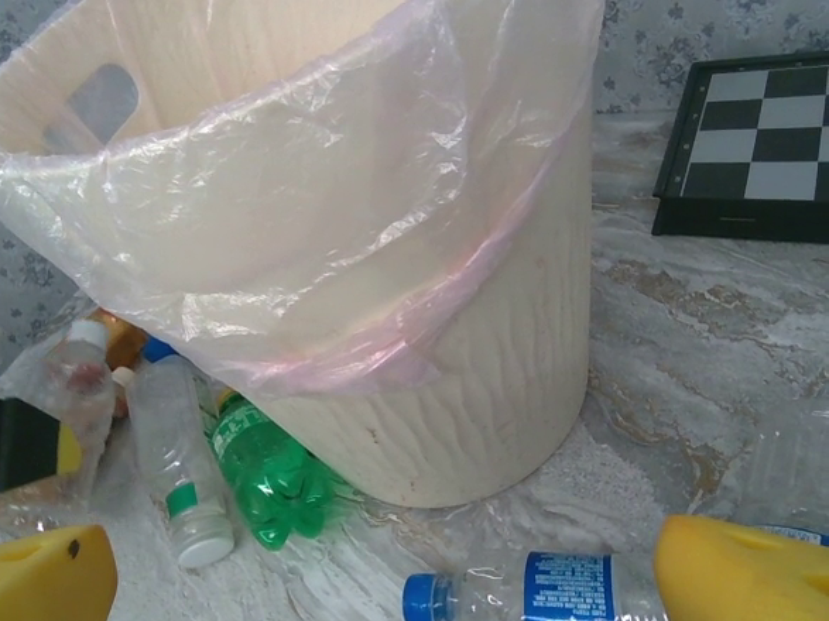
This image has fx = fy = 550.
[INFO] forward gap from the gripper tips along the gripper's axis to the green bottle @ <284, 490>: 20.7 centimeters.
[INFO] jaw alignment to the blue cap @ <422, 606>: 2.3 centimeters to the right; 18.6 centimeters down.
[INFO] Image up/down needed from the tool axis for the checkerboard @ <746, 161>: Up.
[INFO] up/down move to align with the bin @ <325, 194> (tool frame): 4.5 centimeters up.
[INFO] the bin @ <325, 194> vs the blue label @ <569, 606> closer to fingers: The bin.
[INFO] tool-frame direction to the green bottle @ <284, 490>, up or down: Down.
